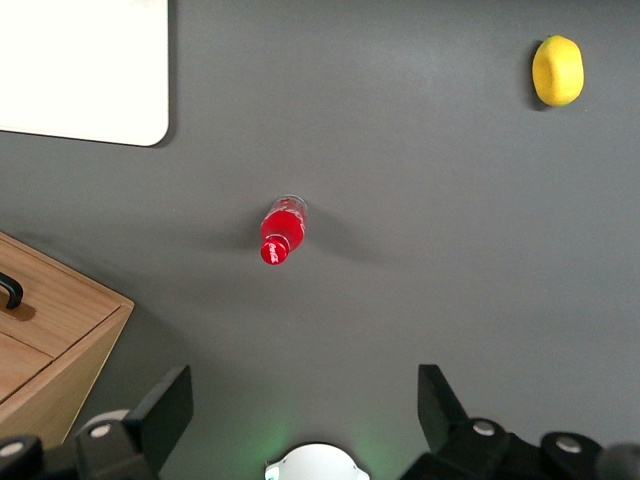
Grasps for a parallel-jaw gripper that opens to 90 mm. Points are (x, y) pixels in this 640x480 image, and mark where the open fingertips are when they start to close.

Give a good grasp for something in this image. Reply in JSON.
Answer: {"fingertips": [[527, 93], [581, 50]]}

